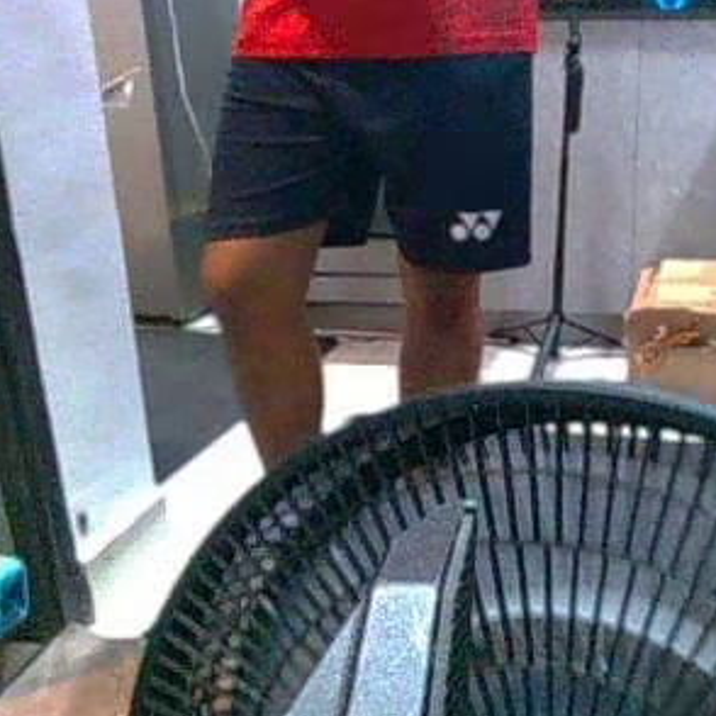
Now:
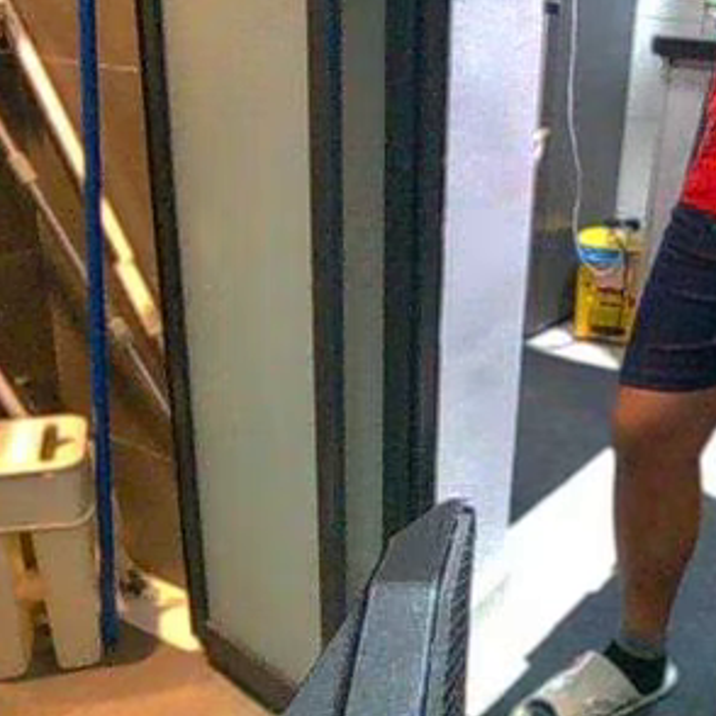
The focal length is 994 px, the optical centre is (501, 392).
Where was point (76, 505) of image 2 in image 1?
out of view
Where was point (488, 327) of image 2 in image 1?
[75, 229]
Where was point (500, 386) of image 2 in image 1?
[106, 292]
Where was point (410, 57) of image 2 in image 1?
out of view
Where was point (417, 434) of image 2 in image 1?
[6, 334]
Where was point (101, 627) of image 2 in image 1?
out of view
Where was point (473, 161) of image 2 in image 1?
[16, 44]
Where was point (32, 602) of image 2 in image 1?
out of view
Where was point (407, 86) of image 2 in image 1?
out of view
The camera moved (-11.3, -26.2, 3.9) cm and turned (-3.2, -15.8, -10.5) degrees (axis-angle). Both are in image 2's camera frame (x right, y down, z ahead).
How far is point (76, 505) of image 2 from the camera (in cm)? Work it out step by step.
In image 1: out of view, so can't triangulate
Depth by eye ≈ 133.9 cm
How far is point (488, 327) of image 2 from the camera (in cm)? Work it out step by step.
In image 1: (75, 229)
Lens distortion: small
Without the rotation = (75, 229) rotated by (3.2, 15.8, 10.5) degrees = (406, 138)
Shift in y = 138 - 327 = -189 px
Pixels from centre = 138 - 392 = -254 px
Depth = (focal length * move down - pixels from centre * move ahead) / shift = (994 * (-26.2) - (-254) * 3.9) / (-189) = (-26042.8 - (-990.6)) / (-189) = -25052.2 / (-189) = 132.6 cm
